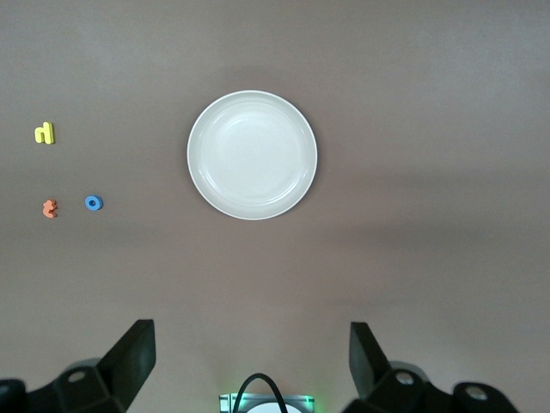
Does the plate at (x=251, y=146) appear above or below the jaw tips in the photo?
Above.

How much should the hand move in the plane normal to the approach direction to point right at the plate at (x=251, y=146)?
2.6 cm to the left and 11.3 cm up.

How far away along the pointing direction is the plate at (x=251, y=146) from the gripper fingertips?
37.7 cm.

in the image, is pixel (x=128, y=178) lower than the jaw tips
No.

